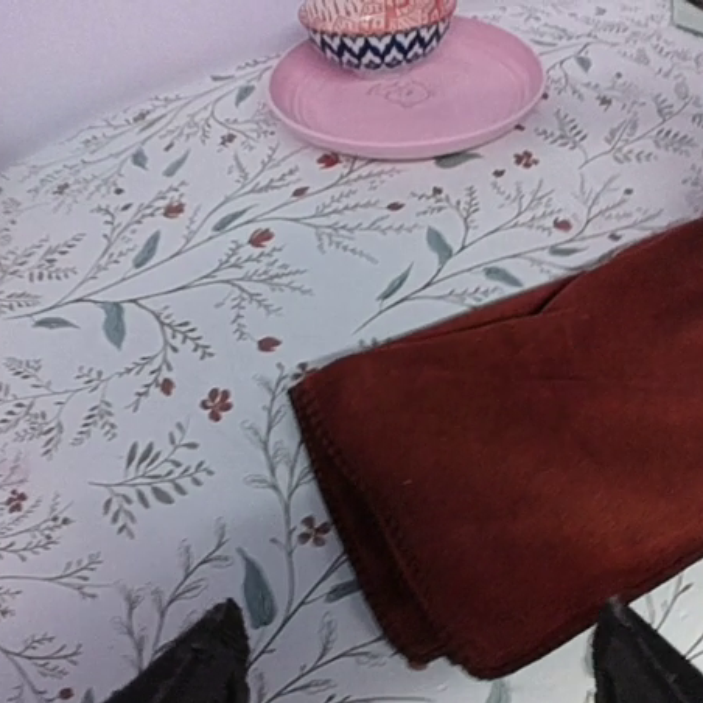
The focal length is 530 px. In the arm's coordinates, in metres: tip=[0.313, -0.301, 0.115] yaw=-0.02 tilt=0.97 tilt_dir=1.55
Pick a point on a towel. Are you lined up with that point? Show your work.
Towel: pixel (529, 459)
Spot straight below the gripper: (423, 638)
Offset right in the picture ≈ 0.044 m
Offset up in the picture ≈ 0.070 m
Picture right, in the arm's axes = (cos(yaw), sin(yaw)) = (cos(-0.02), sin(-0.02)) = (1.000, -0.020)
Picture up, in the arm's axes = (-sin(yaw), cos(yaw)) = (0.020, 1.000)
Move = offset right × picture right + offset up × picture up = 0.044 × (1.000, -0.020) + 0.070 × (0.020, 1.000) = (0.045, 0.069) m
Target = tip + move = (0.313, -0.301) + (0.045, 0.069) = (0.358, -0.232) m
Length of the move = √(0.045² + 0.069²) = 0.082 m
Lined up (within 0.02 m)? 0.082 ≥ 0.02, so no
